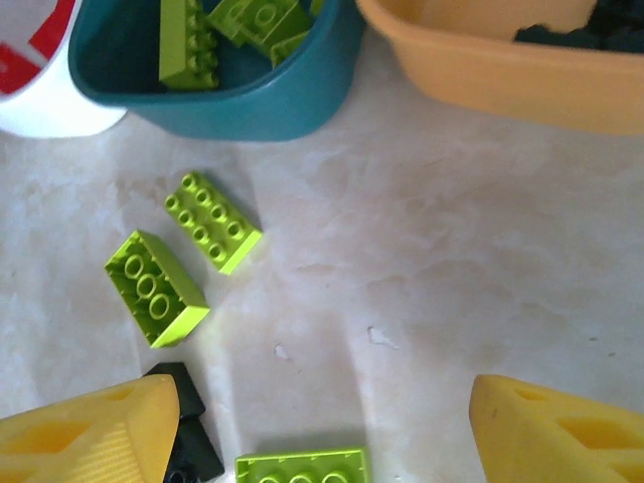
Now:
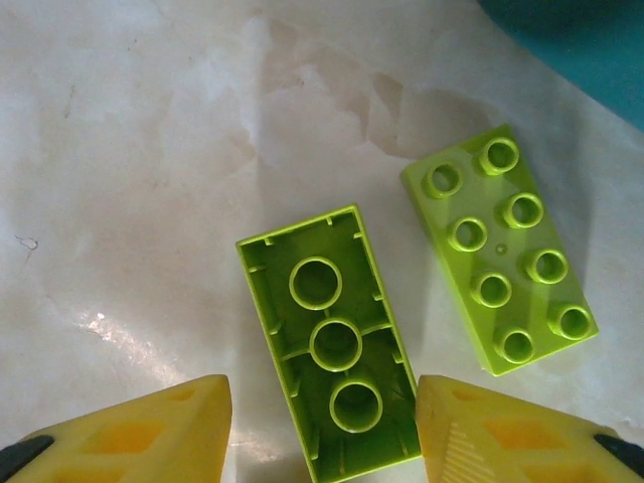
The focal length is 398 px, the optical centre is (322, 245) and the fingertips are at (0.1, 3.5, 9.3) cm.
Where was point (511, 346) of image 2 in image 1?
[218, 254]
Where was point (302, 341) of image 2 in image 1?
[134, 292]
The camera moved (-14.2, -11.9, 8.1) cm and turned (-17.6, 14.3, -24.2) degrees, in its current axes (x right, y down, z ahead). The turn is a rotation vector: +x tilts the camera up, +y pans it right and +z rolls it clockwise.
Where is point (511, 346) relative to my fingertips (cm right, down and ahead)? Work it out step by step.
Match in image 1: (218, 254)
Lens distortion: small
Corrected for the turn = (218, 254) rotated by (17.6, -14.3, 24.2) degrees = (129, 50)
Disparity in x = 129 − 511 = -382 px
Pixels from centre = 129 − 322 = -193 px
Depth = (focal length × move right − pixels from centre × move ahead) ÷ disparity = (398 × (-14.2) − (-193) × 8.1) ÷ (-382) = (-5651.6 − (-1563.3)) ÷ (-382) = -4088.3 ÷ (-382) = 10.7 cm
Right of the camera = (x − centre x) × depth ÷ focal length = (511 − 322) × 10.7 ÷ 398 = 5.1 cm
Down from the camera = (y − centre y) × depth ÷ focal length = (346 − 245) × 10.7 ÷ 398 = 2.7 cm
Offset = (right, down, depth) − fingertips = (5.1, 2.7, 10.7) − (0.1, 3.5, 9.3) = (5.0, -0.8, 1.4) cm
Would the fingertips close on that exact spot? no
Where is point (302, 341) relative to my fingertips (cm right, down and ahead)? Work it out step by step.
Match in image 1: (134, 292)
Lens distortion: small
Corrected for the turn = (134, 292) rotated by (17.6, -14.3, 24.2) degrees = (7, 44)
Disparity in y = 44 − 341 = -297 px
Pixels from centre = 44 − 245 = -201 px
Depth = (focal length × move down − pixels from centre × move ahead) ÷ disparity = (398 × (-11.9) − (-201) × 8.1) ÷ (-297) = (-4736.2 − (-1628.1)) ÷ (-297) = -3108.1 ÷ (-297) = 10.5 cm
Right of the camera = (x − centre x) × depth ÷ focal length = (302 − 322) × 10.5 ÷ 398 = -0.5 cm
Down from the camera = (y − centre y) × depth ÷ focal length = (341 − 245) × 10.5 ÷ 398 = 2.5 cm
Offset = (right, down, depth) − fingertips = (-0.5, 2.5, 10.5) − (0.1, 3.5, 9.3) = (-0.6, -1.0, 1.2) cm
Would the fingertips close on that exact spot? maybe
